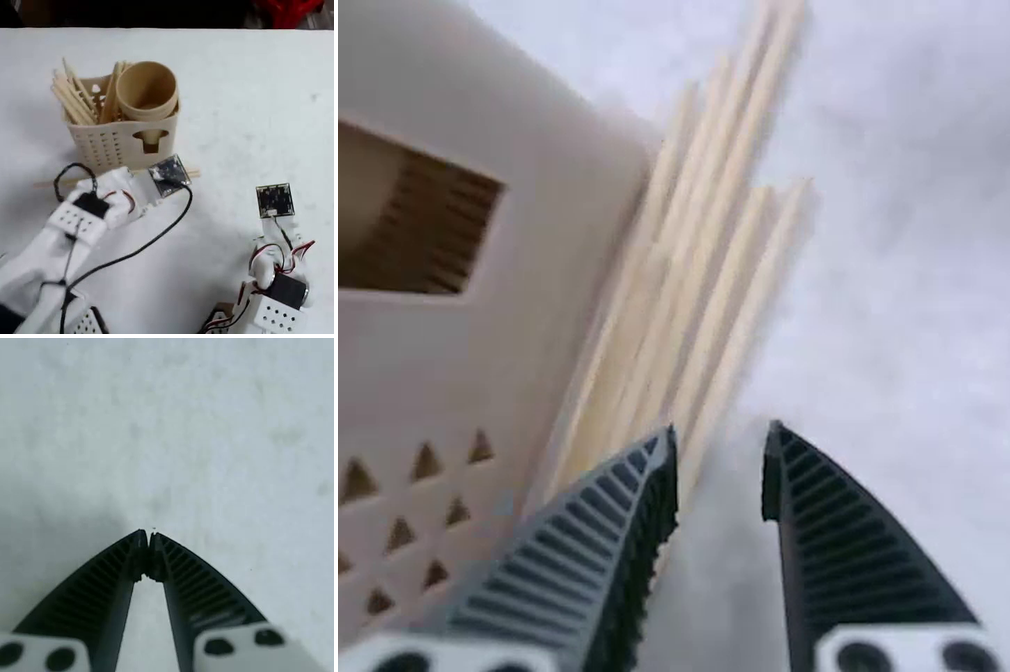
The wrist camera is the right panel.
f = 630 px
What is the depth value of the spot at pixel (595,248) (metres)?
0.159 m
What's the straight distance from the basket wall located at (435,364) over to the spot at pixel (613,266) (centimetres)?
6.2 cm
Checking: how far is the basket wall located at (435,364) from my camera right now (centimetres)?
12.2 cm
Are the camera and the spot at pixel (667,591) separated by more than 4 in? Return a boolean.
true
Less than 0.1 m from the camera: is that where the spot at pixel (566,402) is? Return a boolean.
false
